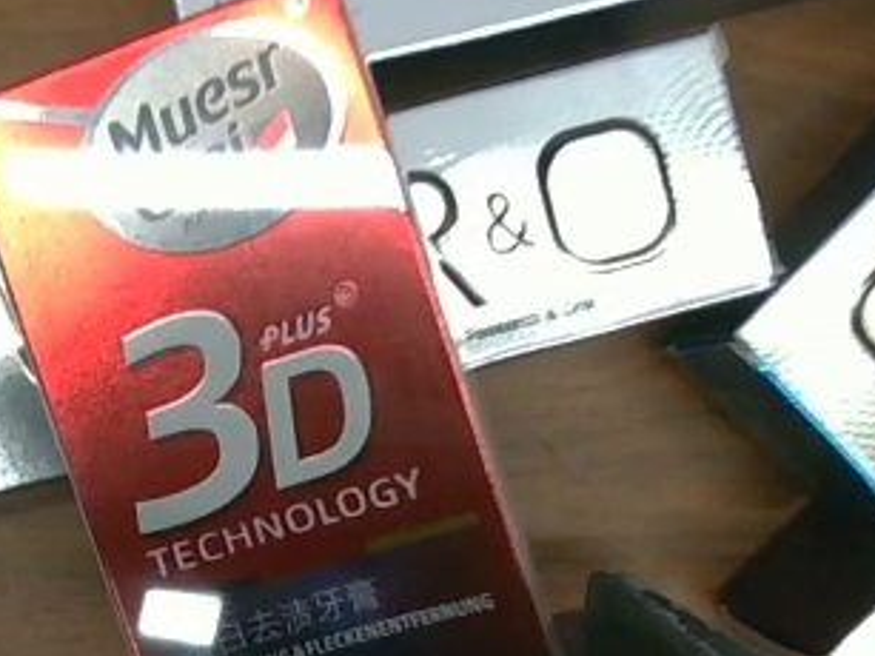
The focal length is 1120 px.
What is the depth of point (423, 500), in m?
0.148
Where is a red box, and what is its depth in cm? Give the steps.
Pixel: (192, 195)
Opposite edges: (135, 651), (512, 528)
Apparent size = sqrt((512 - 135)^2 + (651 - 528)^2) = 397 px
Actual size: about 5.4 cm
Depth = focal length * actual size / apparent size = 1120 * 5.4 / 397 = 15.2 cm
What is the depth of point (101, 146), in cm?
14.9
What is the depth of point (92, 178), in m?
0.149
